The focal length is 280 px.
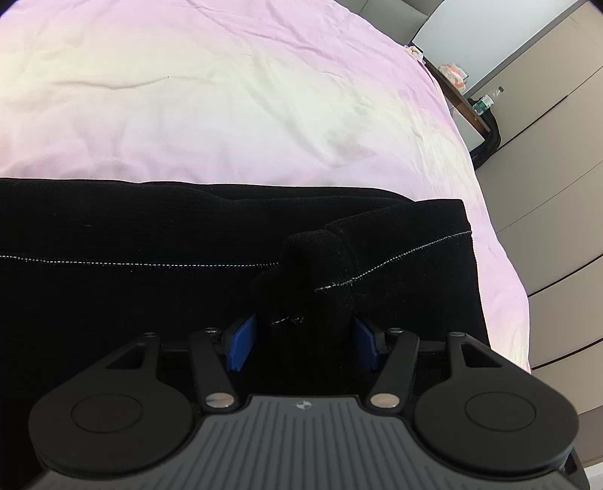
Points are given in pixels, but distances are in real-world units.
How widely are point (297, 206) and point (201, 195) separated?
0.065 m

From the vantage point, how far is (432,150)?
0.421 metres

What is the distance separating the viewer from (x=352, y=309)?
4.89 inches

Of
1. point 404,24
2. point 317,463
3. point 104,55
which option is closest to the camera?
point 317,463

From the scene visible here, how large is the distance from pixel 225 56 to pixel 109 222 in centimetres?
26.0

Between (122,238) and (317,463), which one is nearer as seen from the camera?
(317,463)

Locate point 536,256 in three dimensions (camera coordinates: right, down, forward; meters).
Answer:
(1.187, 0.036, 1.051)

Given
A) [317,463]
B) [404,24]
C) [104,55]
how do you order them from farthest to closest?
[404,24]
[104,55]
[317,463]

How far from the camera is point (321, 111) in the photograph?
11.84 inches

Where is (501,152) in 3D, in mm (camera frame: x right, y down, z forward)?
(1115, -547, 1207)

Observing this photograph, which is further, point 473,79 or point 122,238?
point 473,79

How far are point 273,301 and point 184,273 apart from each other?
5.5cm

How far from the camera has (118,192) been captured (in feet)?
0.431

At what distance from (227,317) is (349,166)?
19.0 cm

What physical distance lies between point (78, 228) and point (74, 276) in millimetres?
26

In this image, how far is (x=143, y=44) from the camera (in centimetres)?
20.9

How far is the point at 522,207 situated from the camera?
112.5 cm

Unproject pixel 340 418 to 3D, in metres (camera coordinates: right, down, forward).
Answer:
(0.009, 0.039, 0.056)

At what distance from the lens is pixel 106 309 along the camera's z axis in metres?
0.117

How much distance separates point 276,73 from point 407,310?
1.012ft

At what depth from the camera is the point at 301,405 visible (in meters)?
0.061

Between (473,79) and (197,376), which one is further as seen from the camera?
(473,79)

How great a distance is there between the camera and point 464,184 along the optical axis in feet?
1.495
